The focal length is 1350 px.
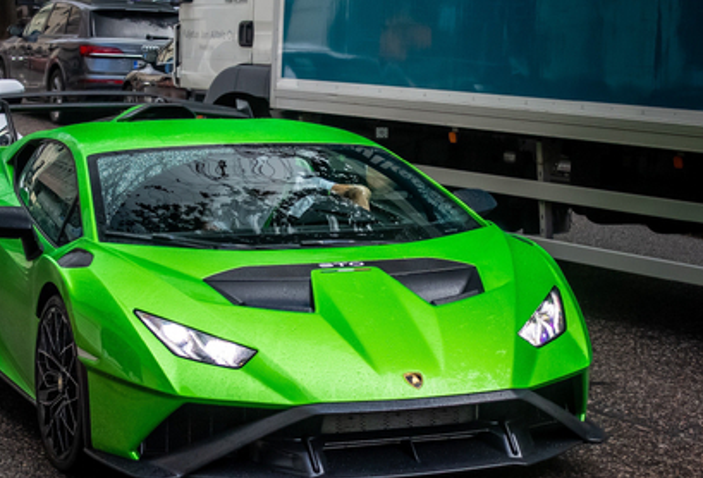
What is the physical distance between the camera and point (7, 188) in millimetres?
6287

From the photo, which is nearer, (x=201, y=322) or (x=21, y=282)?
(x=201, y=322)

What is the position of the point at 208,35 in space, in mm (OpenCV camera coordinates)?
(-1183, -1688, 11245)

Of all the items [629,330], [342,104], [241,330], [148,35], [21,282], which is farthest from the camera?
[148,35]

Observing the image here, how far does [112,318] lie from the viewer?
14.8ft

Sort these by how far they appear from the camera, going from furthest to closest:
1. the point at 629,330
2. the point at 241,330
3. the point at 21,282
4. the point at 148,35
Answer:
the point at 148,35 → the point at 629,330 → the point at 21,282 → the point at 241,330

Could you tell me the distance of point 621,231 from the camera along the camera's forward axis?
11.4 metres

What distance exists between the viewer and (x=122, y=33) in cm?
1905

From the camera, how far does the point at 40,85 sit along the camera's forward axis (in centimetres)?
1990

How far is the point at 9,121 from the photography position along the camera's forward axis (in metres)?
9.18

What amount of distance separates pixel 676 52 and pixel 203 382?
3.88m

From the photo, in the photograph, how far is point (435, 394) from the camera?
439 cm

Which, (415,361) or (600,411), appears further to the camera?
(600,411)

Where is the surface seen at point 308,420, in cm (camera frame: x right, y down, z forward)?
(-14, 57, 426)

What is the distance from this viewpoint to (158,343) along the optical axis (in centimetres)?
439

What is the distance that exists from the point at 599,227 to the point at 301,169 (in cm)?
644

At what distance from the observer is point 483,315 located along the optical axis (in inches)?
188

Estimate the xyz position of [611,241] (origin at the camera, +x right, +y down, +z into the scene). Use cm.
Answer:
(205, 2, 1081)

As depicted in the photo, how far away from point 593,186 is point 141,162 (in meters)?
3.64

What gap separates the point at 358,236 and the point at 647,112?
8.74ft

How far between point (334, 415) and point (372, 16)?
528 centimetres

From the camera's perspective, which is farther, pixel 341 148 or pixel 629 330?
pixel 629 330

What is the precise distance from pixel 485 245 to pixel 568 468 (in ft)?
3.03
